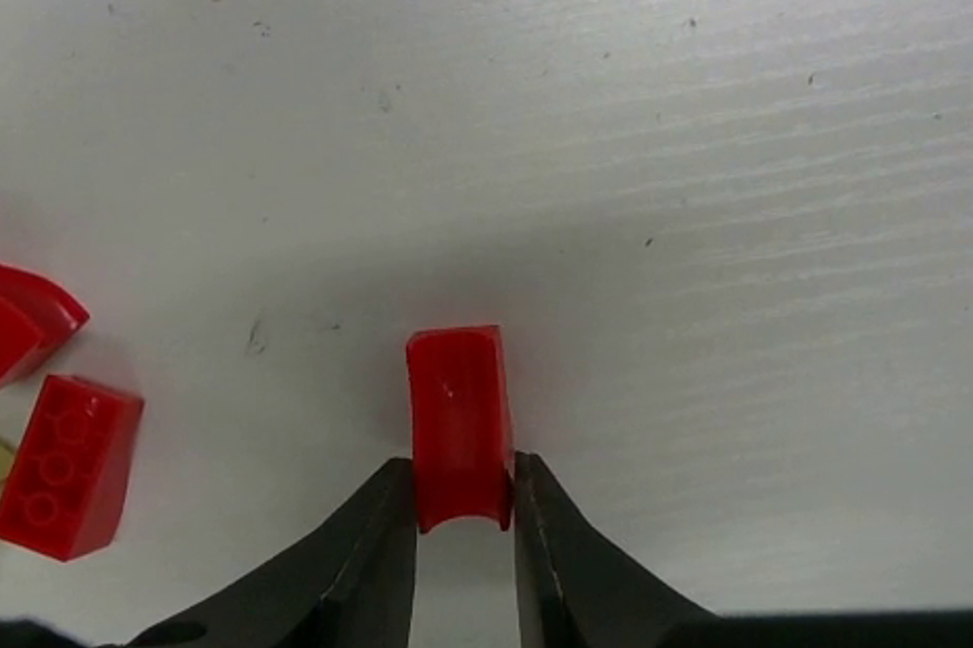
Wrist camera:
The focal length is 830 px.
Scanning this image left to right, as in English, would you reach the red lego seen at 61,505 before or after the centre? before
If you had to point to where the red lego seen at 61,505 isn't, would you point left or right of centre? right
